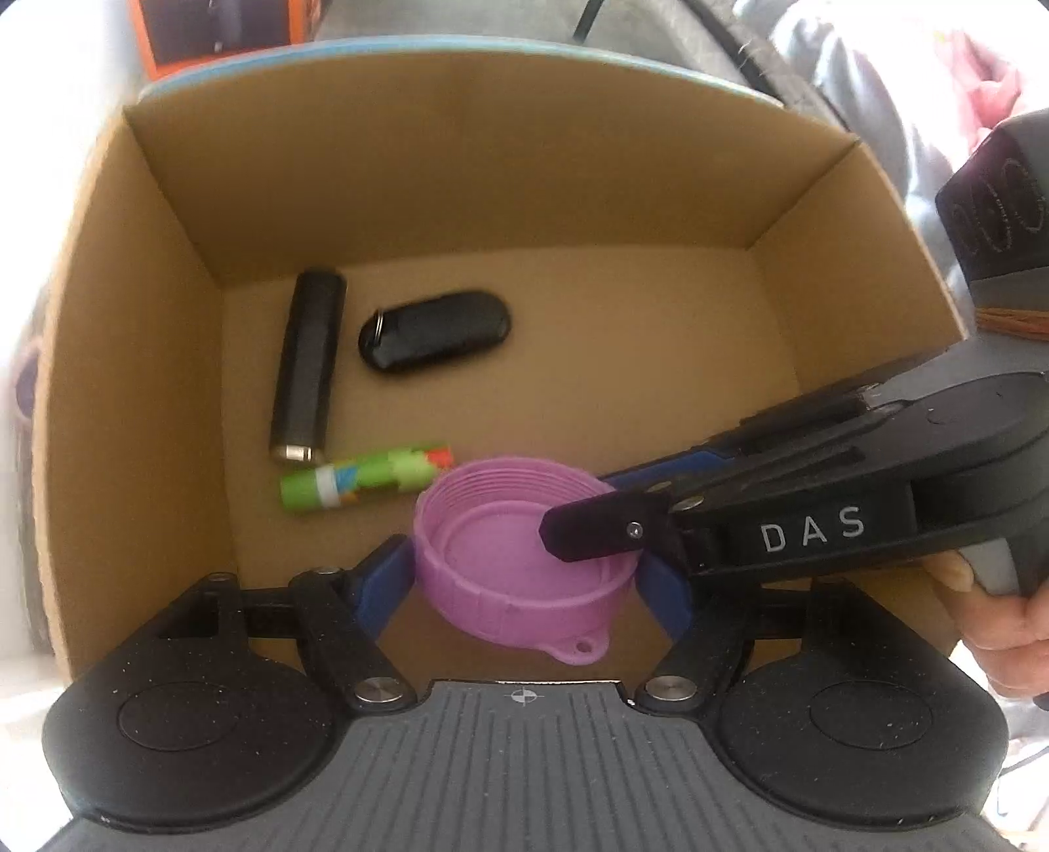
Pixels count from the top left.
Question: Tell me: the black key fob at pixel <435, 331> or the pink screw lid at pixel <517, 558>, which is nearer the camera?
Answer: pink screw lid

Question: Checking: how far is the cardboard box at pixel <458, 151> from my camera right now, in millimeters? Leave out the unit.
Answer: 150

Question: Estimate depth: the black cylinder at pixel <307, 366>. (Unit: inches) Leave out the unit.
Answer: 6.4

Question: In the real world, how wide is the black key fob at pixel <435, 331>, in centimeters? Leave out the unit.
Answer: 2.7

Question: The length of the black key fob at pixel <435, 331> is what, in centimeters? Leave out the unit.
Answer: 6.3

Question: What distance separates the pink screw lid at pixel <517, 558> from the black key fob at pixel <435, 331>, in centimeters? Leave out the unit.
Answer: 9.3

